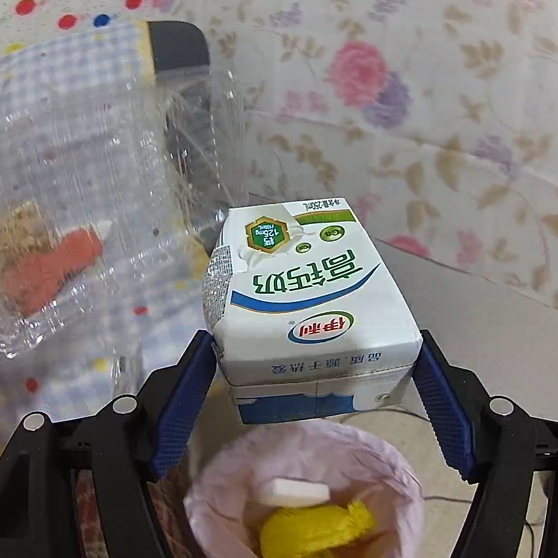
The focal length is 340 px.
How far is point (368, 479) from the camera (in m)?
0.41
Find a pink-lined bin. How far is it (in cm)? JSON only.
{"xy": [308, 509], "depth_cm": 43.8}
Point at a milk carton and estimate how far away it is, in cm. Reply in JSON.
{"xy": [308, 293], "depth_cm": 12.6}
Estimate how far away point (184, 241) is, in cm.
44.9
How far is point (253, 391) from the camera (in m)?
0.10
